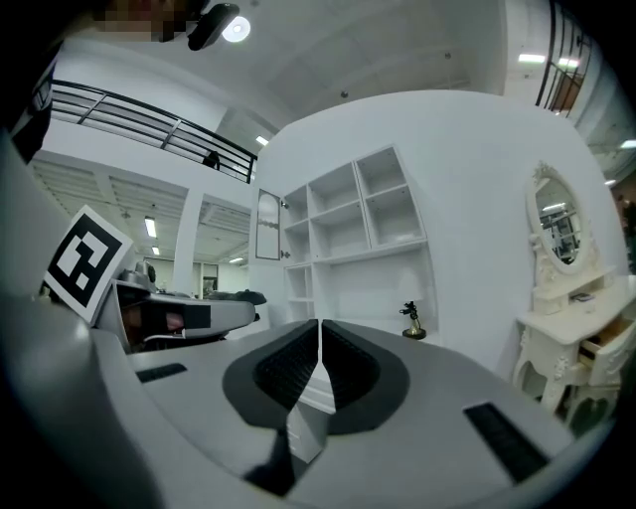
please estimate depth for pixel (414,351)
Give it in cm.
~6 cm
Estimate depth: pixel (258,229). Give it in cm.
~110 cm
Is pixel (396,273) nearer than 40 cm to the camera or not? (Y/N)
N
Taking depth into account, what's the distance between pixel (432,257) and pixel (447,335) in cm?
~44 cm
